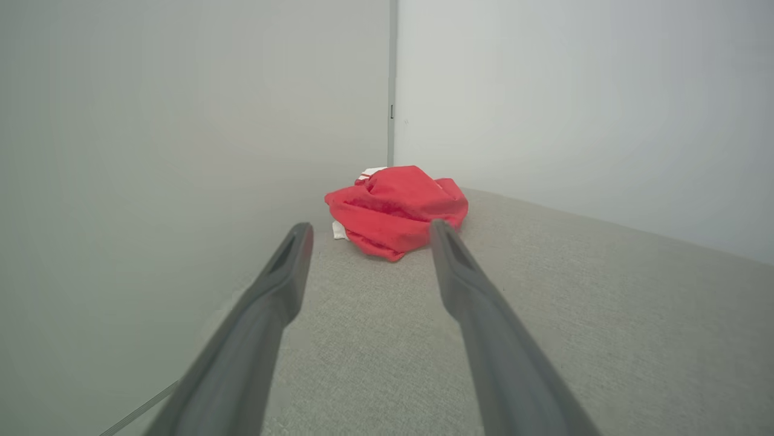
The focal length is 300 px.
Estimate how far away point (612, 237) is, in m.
0.408
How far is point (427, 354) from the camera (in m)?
0.252
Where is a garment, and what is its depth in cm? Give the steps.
Location: (385, 209)
Edges: (380, 170), (419, 247)
Span in pixels = sqrt((419 - 380)^2 + (247 - 170)^2) = 86 px
Real span ≈ 11.6 cm
Distance from the camera = focal length * real span / span in pixels = 300 * 11.6 / 86 = 40.5 cm
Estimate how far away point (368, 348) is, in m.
0.261
